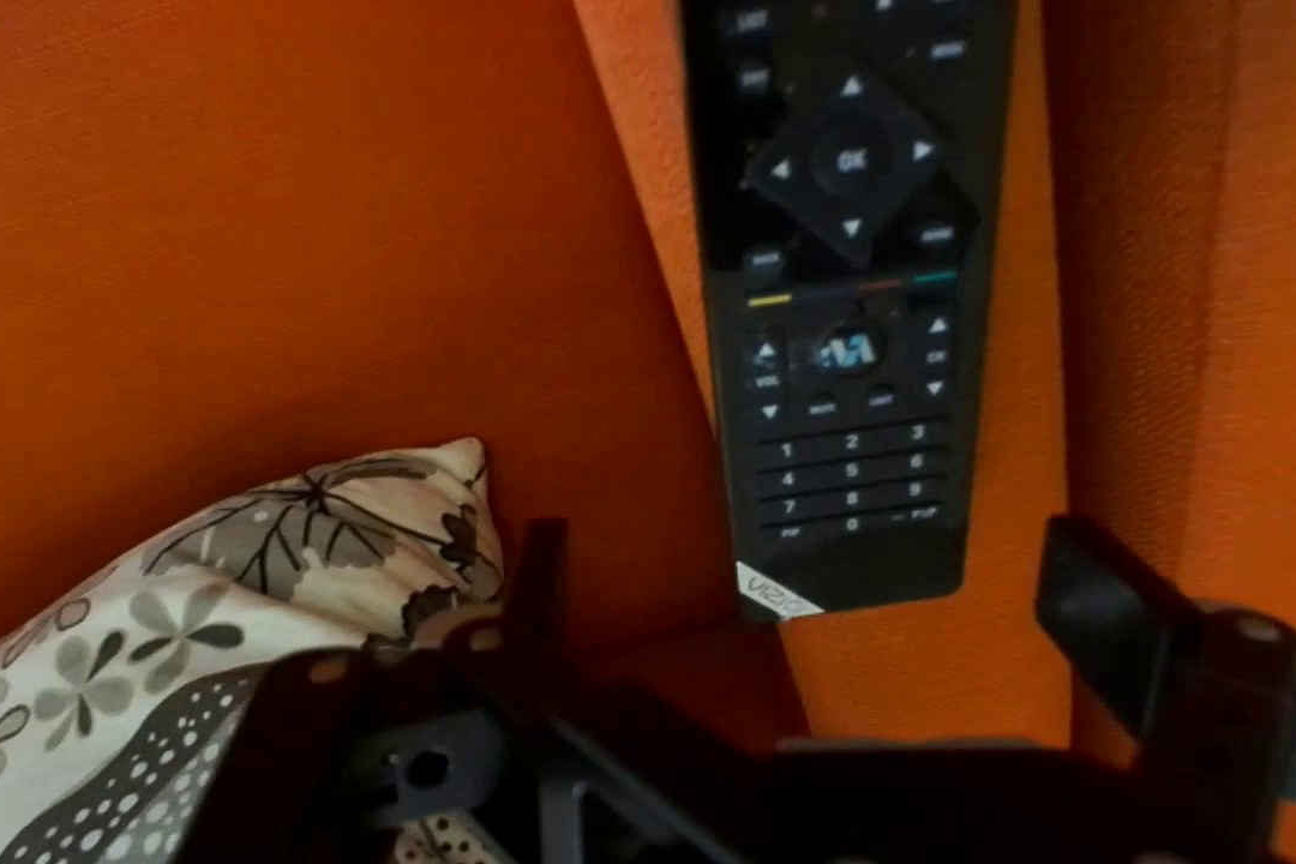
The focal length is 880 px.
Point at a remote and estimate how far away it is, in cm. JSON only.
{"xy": [844, 88], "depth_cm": 15.3}
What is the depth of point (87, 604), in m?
0.373
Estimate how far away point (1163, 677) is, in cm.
12.2
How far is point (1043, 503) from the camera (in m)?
0.249
